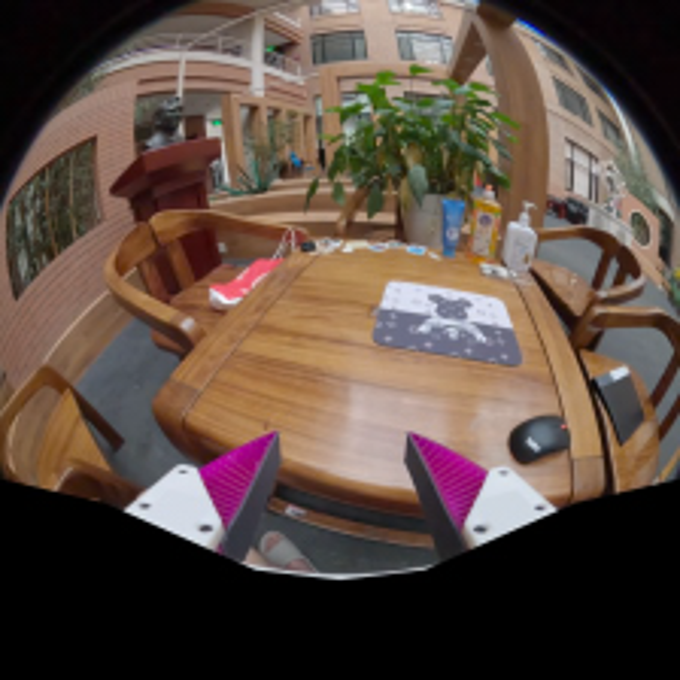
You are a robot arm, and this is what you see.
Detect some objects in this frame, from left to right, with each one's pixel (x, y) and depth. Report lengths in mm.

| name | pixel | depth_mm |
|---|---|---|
| wooden podium | [174, 177] | 1108 |
| red and white bag | [223, 295] | 767 |
| wooden chair | [271, 238] | 987 |
| wooden chair | [353, 204] | 1115 |
| gray mouse pad | [414, 317] | 453 |
| blue tube | [453, 210] | 589 |
| orange bottle | [487, 210] | 541 |
| white pump bottle | [520, 238] | 548 |
| black computer mouse | [535, 438] | 228 |

